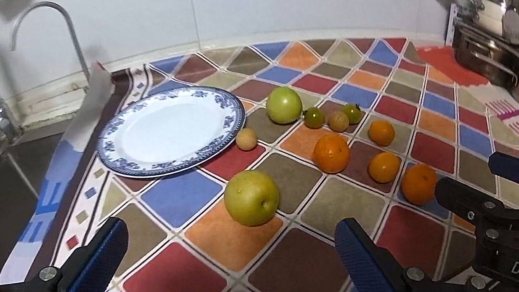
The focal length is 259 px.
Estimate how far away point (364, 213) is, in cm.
21.9
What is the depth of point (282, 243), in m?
0.211
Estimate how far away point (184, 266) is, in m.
0.202
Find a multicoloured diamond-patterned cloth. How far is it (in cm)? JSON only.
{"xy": [192, 278], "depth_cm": 19.3}
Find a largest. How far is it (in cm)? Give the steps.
Location: (251, 198)
Opposite edges: (232, 178), (271, 217)
Apparent size = sqrt((271 - 232)^2 + (217 - 178)^2) = 55 px
Actual size ≈ 4.8 cm
Depth = focal length * actual size / apparent size = 259 * 4.8 / 55 = 22.6 cm
